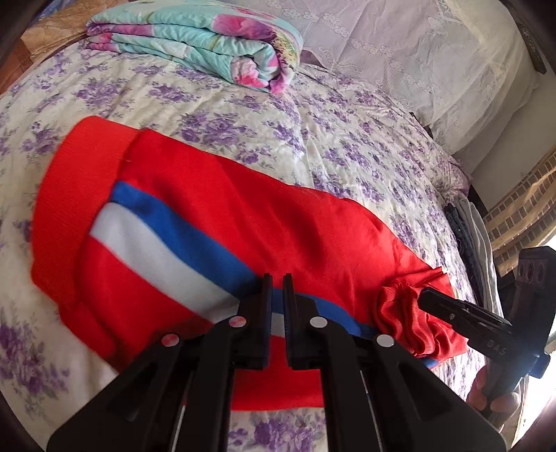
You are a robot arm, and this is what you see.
Input: What's the distance to the spot at <389, 239> from the camera position? Give it in centimetres. Digits only.
Output: 22.7
Input: How much distance separates the camera from the ribbed cuffs seen at <403, 319>? Give it in centimetres. Digits only.
Output: 16.7
Input: How far away does the spot at <450, 260> sit from the point where this was shot? Give it in centimetres. Digits only.
Output: 38.6
Input: Please report the distance between the lens and the spot at <325, 314>. Give it in centimetres. Digits only.
Output: 13.6
Input: For this image, determine the depth of the spot at <388, 99>. Give it in centimetres. Digits only.
Output: 56.5
Input: depth of the spot at <168, 243>
Give it in centimetres. Digits only.
Output: 7.7
Input: Checking: how far is the ribbed cuffs seen at <403, 319> from the spot at <450, 260>? Give it in centimetres. Digits only.
Output: 37.0
Input: Can you tell if the spot at <375, 234> is more than 12 cm away from the camera? (Y/N)
Output: Y
